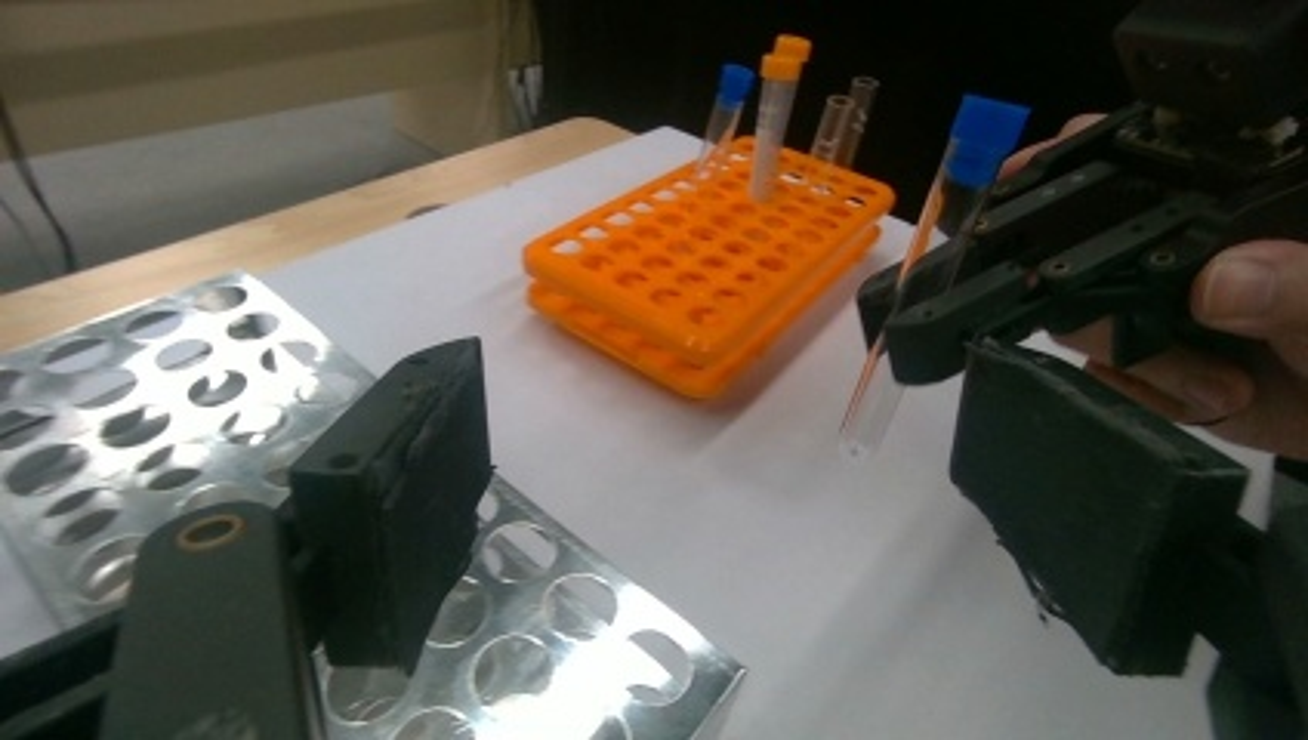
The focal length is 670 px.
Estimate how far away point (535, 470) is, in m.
0.30
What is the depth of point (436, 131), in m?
2.06
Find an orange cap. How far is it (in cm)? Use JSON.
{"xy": [778, 69], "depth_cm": 37.9}
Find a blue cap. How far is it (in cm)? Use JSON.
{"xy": [988, 121], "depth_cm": 17.2}
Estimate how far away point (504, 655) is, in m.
0.16
